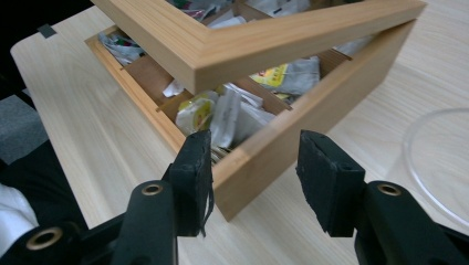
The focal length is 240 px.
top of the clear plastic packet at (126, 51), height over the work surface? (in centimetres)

7.9 centimetres

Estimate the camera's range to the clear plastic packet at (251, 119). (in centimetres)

18.6 centimetres

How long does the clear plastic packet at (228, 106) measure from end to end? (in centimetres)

4.2 centimetres

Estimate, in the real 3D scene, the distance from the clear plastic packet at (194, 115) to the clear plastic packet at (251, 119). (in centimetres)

4.4 centimetres

